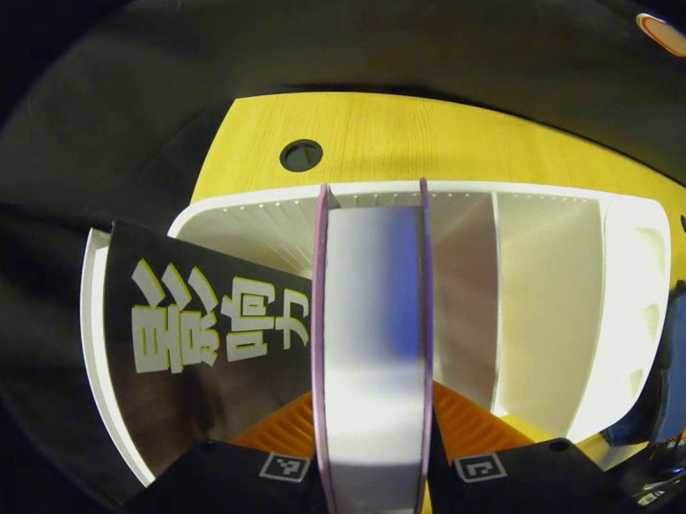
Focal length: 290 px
Measured from the camera, the spot at pixel (x=299, y=218) is 15.1 centimeters away.
As far as I can tell, the spot at pixel (x=543, y=262) is 19.3 centimeters from the camera.
The spot at pixel (x=578, y=203) and the spot at pixel (x=299, y=218) sit about 17.5 centimeters from each other.
The scene depth at the spot at pixel (x=160, y=362) is 8.4 centimeters.
The spot at pixel (x=304, y=77) sits 31.1 centimeters from the camera.
The spot at pixel (x=578, y=203) appears at a camera distance of 13.2 centimeters.
Of the two, the spot at pixel (x=619, y=215) and the spot at pixel (x=385, y=77), the one nearest the camera is the spot at pixel (x=619, y=215).
